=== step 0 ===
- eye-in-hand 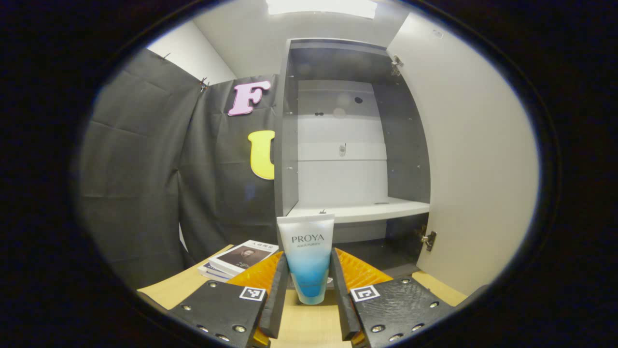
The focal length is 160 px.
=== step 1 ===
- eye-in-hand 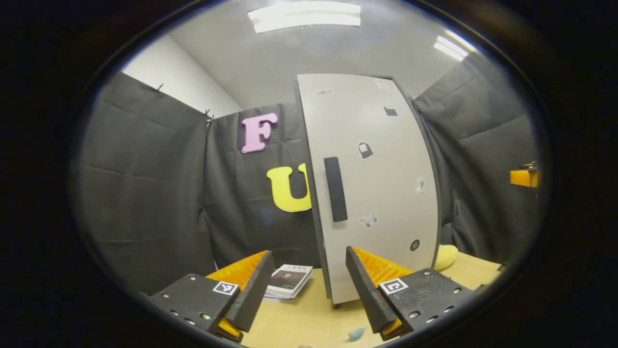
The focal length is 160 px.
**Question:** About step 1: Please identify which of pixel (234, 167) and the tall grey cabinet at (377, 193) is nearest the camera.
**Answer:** The tall grey cabinet at (377, 193) is the nearer one.

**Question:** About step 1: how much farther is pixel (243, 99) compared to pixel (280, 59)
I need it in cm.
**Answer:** Just about 82.1cm.

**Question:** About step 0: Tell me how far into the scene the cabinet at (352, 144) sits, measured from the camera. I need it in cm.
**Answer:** I'd say 61.3cm.

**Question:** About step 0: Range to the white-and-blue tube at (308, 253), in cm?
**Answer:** Maybe 12.7cm.

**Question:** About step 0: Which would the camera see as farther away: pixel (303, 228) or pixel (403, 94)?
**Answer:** It would be pixel (403, 94).

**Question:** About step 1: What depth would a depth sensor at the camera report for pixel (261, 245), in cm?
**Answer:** That's 91.3cm.

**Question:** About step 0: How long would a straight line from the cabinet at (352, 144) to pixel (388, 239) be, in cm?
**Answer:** About 47.1cm apart.

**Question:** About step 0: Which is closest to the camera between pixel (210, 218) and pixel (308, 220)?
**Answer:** Pixel (308, 220), it seems.

